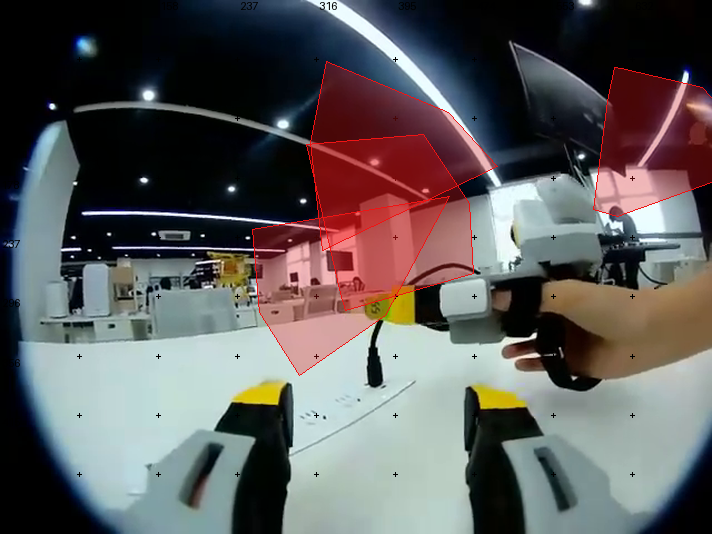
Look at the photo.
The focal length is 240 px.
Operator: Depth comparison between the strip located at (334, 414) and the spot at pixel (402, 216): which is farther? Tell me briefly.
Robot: The spot at pixel (402, 216) is the farther one.
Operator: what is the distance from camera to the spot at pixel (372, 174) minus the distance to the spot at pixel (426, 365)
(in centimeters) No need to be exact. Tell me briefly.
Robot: I'd say 342 centimeters.
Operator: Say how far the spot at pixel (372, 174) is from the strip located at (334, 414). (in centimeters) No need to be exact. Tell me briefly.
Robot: I get 396 centimeters.
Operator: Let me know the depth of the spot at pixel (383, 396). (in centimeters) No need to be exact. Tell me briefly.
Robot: Maybe 21 centimeters.
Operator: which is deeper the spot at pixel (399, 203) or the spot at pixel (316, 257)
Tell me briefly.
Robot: It's the spot at pixel (316, 257).
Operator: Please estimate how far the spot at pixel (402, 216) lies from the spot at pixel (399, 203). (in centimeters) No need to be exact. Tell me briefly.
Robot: The distance is about 27 centimeters.
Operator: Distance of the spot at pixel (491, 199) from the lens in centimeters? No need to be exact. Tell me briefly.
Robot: That's 412 centimeters.
